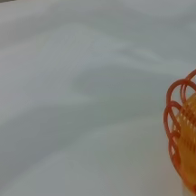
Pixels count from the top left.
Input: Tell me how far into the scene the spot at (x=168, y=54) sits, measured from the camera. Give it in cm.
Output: The depth is 55.4 cm.
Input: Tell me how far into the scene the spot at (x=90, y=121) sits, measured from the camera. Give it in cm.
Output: The depth is 46.0 cm.
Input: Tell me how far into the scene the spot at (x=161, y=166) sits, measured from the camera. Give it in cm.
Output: The depth is 39.6 cm.
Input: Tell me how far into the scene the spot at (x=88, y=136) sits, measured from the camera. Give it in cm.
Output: The depth is 44.0 cm.
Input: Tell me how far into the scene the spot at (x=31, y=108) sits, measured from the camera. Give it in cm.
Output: The depth is 48.8 cm.
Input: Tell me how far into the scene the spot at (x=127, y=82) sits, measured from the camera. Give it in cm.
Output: The depth is 51.2 cm.
